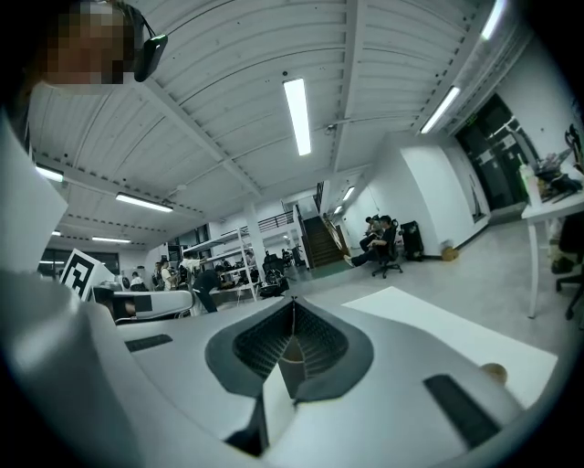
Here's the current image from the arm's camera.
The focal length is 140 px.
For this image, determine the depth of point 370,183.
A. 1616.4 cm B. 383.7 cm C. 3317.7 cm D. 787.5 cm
B. 383.7 cm
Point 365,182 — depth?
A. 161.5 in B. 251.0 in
A. 161.5 in
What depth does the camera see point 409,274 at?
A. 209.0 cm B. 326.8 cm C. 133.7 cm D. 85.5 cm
A. 209.0 cm
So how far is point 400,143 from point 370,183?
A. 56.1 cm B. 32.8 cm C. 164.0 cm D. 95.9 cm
C. 164.0 cm
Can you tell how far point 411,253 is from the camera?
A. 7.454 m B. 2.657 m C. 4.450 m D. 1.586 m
B. 2.657 m
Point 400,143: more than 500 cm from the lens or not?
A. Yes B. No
B. No
